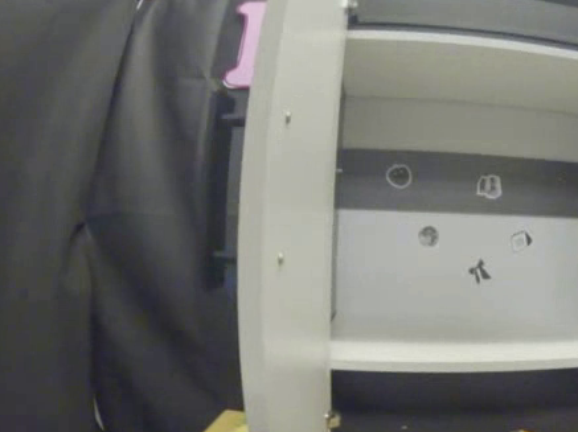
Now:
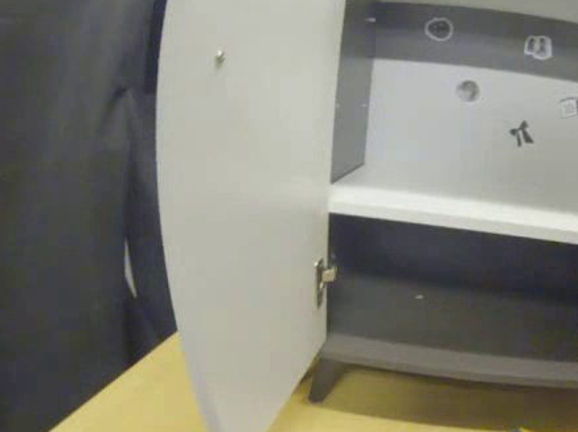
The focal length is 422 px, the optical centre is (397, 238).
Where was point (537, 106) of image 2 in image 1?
[491, 243]
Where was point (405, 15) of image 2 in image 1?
[366, 162]
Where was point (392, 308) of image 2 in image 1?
out of view
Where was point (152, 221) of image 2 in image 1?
[124, 361]
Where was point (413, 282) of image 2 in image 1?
[395, 411]
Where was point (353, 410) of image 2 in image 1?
out of view
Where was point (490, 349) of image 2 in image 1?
out of view
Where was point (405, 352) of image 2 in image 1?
out of view
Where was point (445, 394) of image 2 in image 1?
out of view
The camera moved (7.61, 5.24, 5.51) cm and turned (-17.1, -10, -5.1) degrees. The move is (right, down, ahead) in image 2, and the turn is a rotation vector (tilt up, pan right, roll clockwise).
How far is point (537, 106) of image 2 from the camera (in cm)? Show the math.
Match in image 1: (491, 243)
Lens distortion: too large to triangulate
Depth by eye ~ 60.7 cm
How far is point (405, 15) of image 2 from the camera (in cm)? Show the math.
Match in image 1: (366, 162)
Lens distortion: too large to triangulate
Depth by eye ~ 57.5 cm
